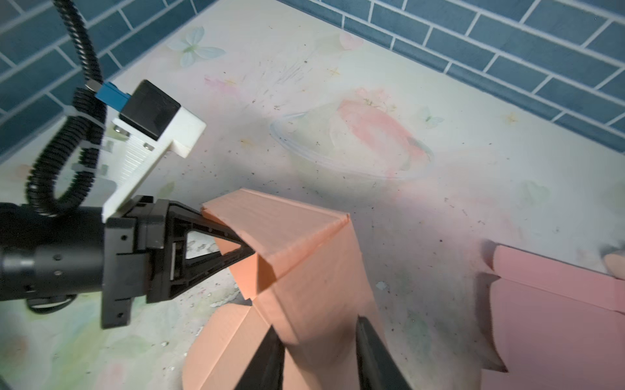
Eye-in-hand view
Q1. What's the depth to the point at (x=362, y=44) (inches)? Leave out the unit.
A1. 18.3

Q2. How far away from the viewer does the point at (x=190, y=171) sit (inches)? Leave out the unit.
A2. 13.5

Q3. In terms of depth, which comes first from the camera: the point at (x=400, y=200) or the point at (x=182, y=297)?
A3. point at (x=182, y=297)

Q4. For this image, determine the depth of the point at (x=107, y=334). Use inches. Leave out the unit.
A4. 10.2

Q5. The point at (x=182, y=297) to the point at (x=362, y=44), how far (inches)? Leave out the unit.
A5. 21.1

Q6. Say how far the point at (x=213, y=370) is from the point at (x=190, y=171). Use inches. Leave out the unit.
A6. 10.0

